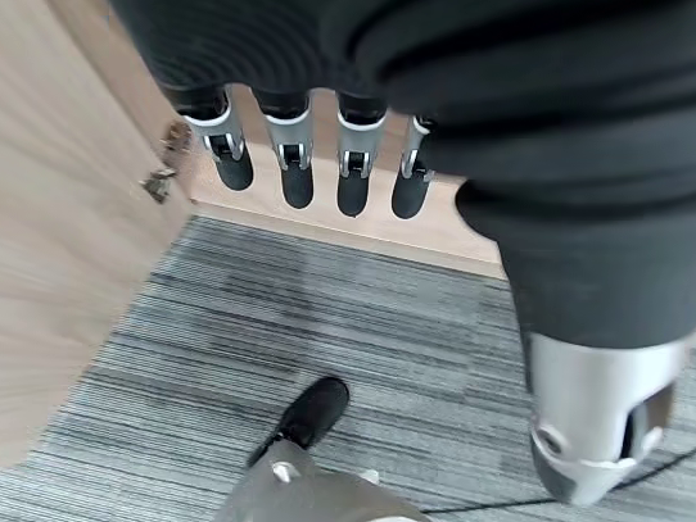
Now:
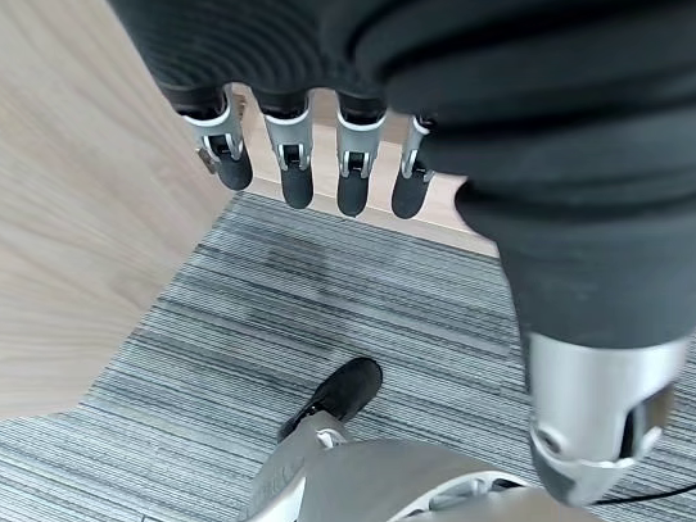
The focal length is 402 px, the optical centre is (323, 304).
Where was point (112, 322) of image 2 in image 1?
[61, 366]
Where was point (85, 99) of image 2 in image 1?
[9, 146]
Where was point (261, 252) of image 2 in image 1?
[219, 277]
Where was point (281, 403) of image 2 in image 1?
[248, 431]
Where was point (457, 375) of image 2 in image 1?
[423, 387]
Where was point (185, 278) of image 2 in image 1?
[140, 310]
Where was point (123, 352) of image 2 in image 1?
[77, 392]
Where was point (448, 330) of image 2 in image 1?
[412, 343]
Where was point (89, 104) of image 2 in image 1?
[14, 151]
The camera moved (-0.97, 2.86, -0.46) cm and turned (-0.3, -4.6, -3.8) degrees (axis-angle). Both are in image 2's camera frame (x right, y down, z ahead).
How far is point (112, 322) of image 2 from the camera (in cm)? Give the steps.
In image 1: (61, 366)
Lens distortion: small
Corrected for the turn = (61, 366) rotated by (0.3, 4.6, 3.8) degrees = (102, 345)
Shift in y = 345 - 322 = 23 px
Pixels from centre = 345 - 304 = 41 px
Depth = (focal length × move down - pixels from centre × move ahead) / shift = (402 × 2.86 - 41 × (-0.46)) / 23 = (1149.72 - (-18.86)) / 23 = 1168.58 / 23 = 50.8 cm
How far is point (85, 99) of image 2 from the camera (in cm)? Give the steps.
In image 1: (9, 146)
Lens distortion: small
Corrected for the turn = (9, 146) rotated by (0.3, 4.6, 3.8) degrees = (68, 134)
Shift in y = 134 - 99 = 35 px
Pixels from centre = 134 - 304 = -170 px
Depth = (focal length × move down - pixels from centre × move ahead) / shift = (402 × 2.86 - (-170) × (-0.46)) / 35 = (1149.72 - 78.2) / 35 = 1071.52 / 35 = 30.6 cm
